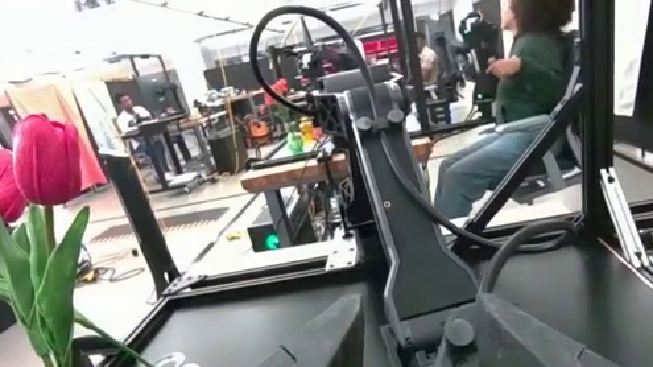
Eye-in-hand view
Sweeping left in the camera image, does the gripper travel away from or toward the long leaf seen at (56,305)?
toward
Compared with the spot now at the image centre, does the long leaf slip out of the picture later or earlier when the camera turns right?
earlier
